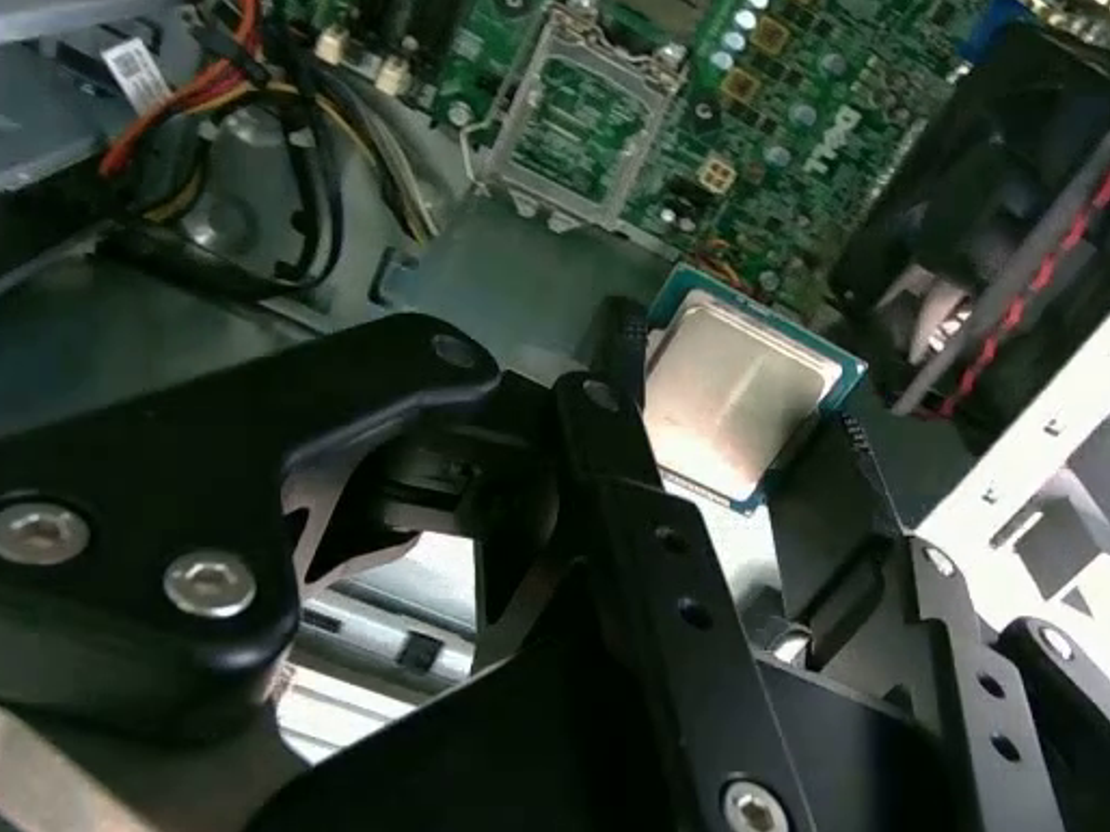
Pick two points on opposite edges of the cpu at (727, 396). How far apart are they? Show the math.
Physical size ≈ 3.4 cm
Edges: (682, 479), (772, 314)
Apparent size = √((772 - 682)² + (479 - 314)²) = 188 px
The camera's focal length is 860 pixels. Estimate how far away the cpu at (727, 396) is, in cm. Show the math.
Depth = focal length · physical size / apparent size = 860 · 3.4 / 188 = 15.6 cm
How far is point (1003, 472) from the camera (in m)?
0.203
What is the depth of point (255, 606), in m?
0.065
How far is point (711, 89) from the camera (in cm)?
30.4
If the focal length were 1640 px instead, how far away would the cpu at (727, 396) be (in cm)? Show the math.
Depth = focal length · physical size / apparent size = 1640 · 3.4 / 188 = 29.7 cm
